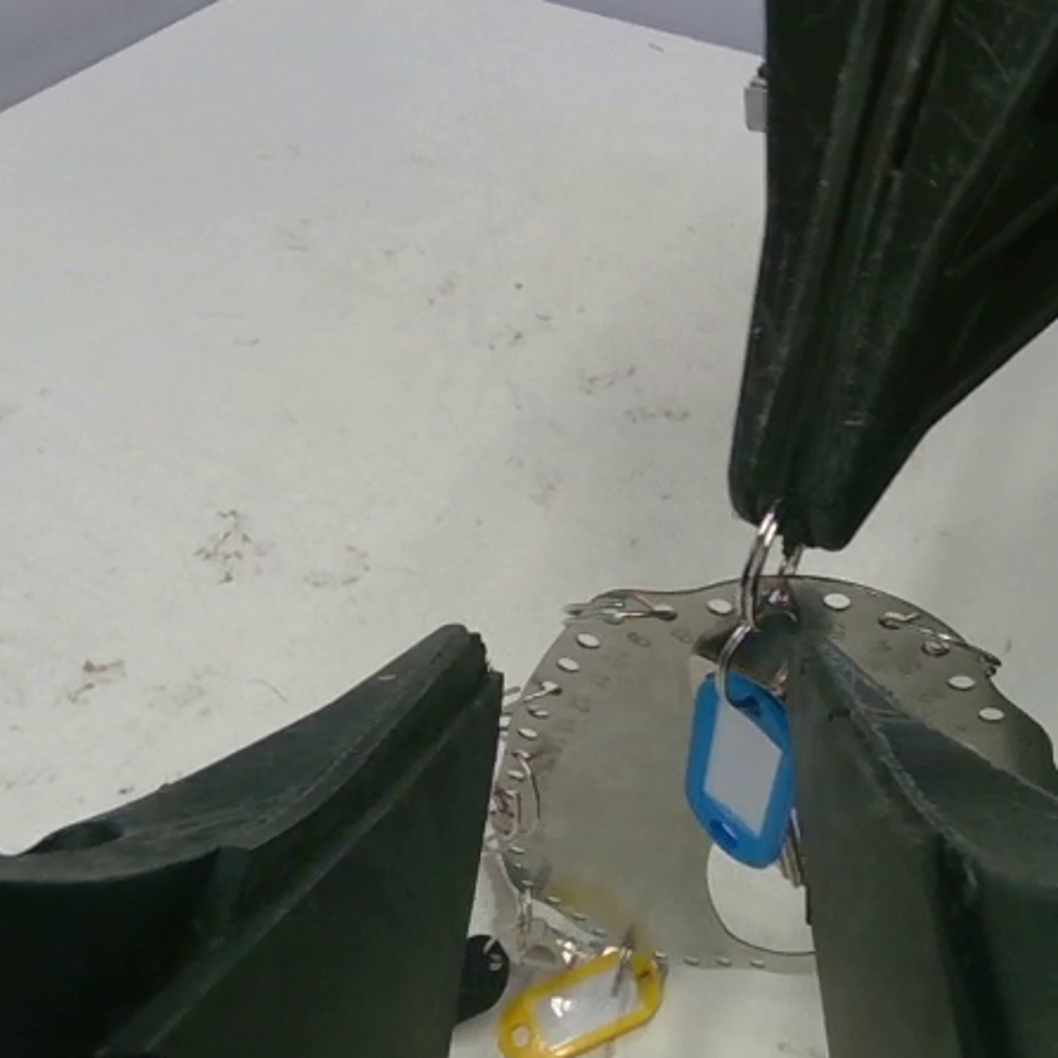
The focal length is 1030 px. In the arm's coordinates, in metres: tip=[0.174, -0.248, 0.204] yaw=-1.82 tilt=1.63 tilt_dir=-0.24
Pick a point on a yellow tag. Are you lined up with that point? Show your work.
Yellow tag: pixel (566, 1016)
Where the gripper would land if it went straight down: (611, 1050)
Error right in the image ≈ -0.014 m
Error up in the image ≈ 0.009 m
Image right, in the arm's axes = (cos(yaw), sin(yaw)) = (cos(-1.82), sin(-1.82)) = (-0.247, -0.969)
Image up, in the arm's axes = (-sin(yaw), cos(yaw)) = (0.969, -0.247)
Move = error right · image right + error up · image up = -0.014 · (-0.247, -0.969) + 0.009 · (0.969, -0.247) = (0.012, 0.011) m
New position = tip + move = (0.174, -0.248) + (0.012, 0.011) = (0.186, -0.237) m
Length of the move = √(0.012² + 0.011²) = 0.016 m
Lined up (within 0.02 m)? 0.016 < 0.02, so yes
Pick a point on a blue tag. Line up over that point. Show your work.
Blue tag: pixel (739, 746)
Where the gripper would land if it went straight down: (611, 1050)
Error right in the image ≈ 0.018 m
Error up in the image ≈ -0.002 m
Image right, in the arm's axes = (cos(yaw), sin(yaw)) = (cos(-1.82), sin(-1.82)) = (-0.247, -0.969)
Image up, in the arm's axes = (-sin(yaw), cos(yaw)) = (0.969, -0.247)
Move = error right · image right + error up · image up = 0.018 · (-0.247, -0.969) + (-0.002) · (0.969, -0.247) = (-0.006, -0.017) m
New position = tip + move = (0.174, -0.248) + (-0.006, -0.017) = (0.168, -0.265) m
Length of the move = √((-0.006)² + (-0.017)²) = 0.018 m
Lined up before moving (within 0.02 m)? 0.018 < 0.02, so yes
